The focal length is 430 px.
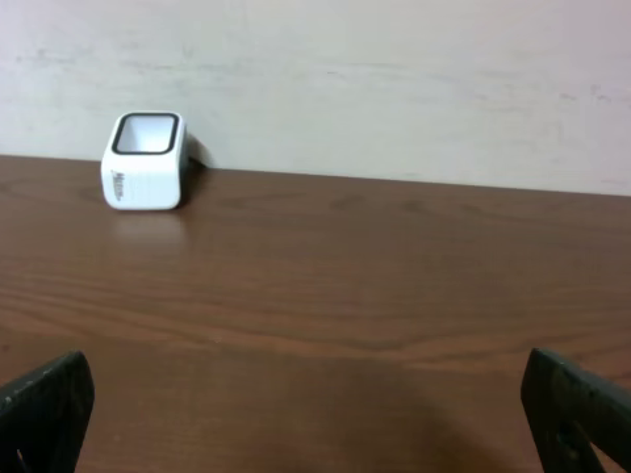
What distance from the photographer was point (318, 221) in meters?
0.493

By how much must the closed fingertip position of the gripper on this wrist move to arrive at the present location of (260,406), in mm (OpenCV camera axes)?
(-33, 78, 185)

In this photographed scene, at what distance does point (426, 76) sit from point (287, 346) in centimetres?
38.0

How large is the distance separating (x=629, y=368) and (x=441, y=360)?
0.457 ft

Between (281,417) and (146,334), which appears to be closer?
(281,417)

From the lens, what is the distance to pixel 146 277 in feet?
1.282

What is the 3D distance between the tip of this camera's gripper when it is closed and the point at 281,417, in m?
0.198

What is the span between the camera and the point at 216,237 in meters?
0.456

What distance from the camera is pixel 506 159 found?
0.572 m

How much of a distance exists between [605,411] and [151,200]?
0.482 metres

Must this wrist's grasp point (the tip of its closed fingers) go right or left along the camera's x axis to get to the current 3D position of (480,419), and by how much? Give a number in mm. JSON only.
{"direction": "right", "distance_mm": 110}

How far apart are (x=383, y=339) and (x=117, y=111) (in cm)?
48.1

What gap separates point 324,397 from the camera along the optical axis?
0.288 metres

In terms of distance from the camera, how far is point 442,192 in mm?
570

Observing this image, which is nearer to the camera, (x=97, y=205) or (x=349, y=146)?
(x=97, y=205)

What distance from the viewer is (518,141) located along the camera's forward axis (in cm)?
55.8

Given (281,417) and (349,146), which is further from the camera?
(349,146)

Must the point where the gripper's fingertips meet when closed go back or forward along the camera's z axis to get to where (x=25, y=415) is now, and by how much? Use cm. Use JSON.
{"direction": "back", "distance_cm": 2.5}

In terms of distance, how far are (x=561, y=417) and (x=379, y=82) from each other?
506 mm

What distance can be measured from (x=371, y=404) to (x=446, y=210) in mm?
306

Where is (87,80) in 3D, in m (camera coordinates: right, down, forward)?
(-0.308, -0.211, 0.562)

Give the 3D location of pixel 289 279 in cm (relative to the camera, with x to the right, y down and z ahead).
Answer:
(-2.4, 4.0, 39.7)

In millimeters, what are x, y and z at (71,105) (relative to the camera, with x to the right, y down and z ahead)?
(-341, -183, 581)

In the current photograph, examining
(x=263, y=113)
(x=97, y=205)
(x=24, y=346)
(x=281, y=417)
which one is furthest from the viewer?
(x=263, y=113)

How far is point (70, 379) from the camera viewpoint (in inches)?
3.24

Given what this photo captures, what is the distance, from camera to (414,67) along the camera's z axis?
20.57 inches

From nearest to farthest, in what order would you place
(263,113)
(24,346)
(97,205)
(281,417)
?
(281,417)
(24,346)
(97,205)
(263,113)
